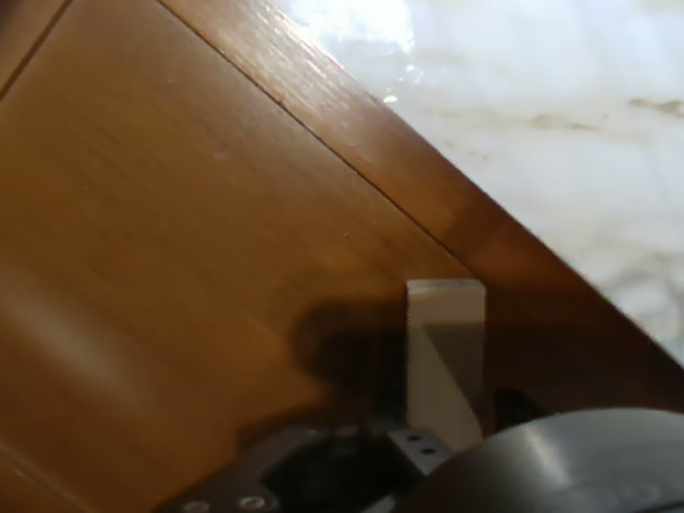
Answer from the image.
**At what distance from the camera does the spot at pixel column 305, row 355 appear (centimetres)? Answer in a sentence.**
The camera depth at the spot at pixel column 305, row 355 is 22.1 cm.

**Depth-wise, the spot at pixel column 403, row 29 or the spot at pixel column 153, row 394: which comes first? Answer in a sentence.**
Looking at the spot at pixel column 403, row 29 and the spot at pixel column 153, row 394, what sits nearer the lens is the spot at pixel column 153, row 394.

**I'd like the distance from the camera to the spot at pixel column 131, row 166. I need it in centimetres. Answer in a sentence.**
The distance from the camera to the spot at pixel column 131, row 166 is 21.0 cm.

